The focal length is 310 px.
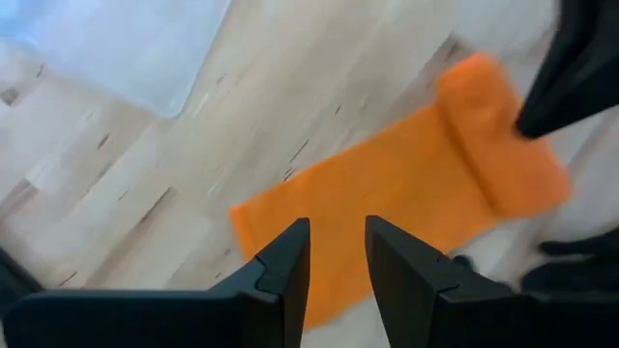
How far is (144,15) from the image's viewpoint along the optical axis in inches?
9.92

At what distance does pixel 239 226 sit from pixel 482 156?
18.7 cm

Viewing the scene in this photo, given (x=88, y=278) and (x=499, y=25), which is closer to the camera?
(x=88, y=278)

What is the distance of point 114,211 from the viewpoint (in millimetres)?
233

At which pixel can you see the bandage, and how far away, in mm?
(368, 197), 237 mm

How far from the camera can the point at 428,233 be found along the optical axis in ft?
0.769

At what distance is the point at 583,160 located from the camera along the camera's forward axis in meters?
0.243

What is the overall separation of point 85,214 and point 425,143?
0.263 meters

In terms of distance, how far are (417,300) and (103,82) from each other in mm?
278

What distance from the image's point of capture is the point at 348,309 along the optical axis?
0.227 meters

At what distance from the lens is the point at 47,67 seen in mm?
247

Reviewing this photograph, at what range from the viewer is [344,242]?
0.763ft

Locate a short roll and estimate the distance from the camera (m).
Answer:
(490, 130), 0.228 m

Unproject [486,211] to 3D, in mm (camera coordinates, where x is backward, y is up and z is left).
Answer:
(-237, -26, -132)

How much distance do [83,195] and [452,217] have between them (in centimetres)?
27.9

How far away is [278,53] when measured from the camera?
0.818 feet

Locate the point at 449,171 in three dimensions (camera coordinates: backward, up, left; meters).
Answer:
(-0.240, 0.004, -0.105)
